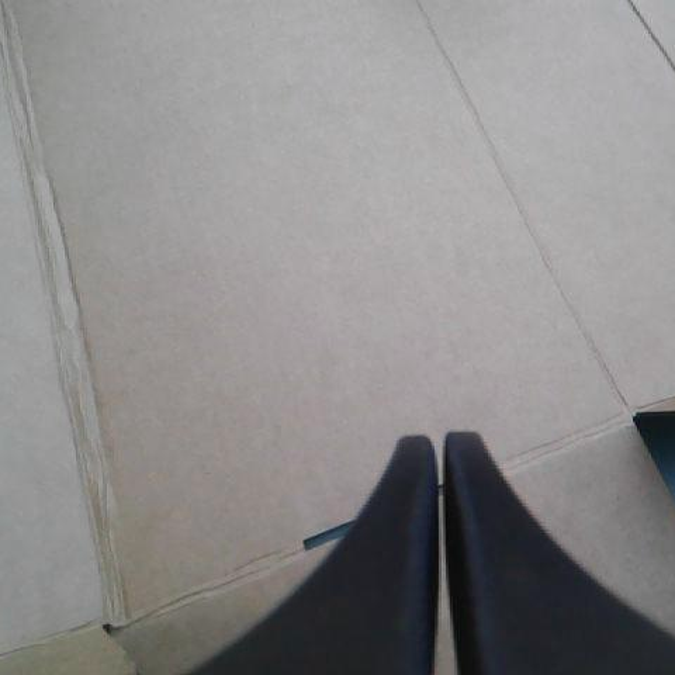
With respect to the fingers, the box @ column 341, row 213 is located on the left.
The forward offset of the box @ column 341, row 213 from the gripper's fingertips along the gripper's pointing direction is 16.7 centimetres.
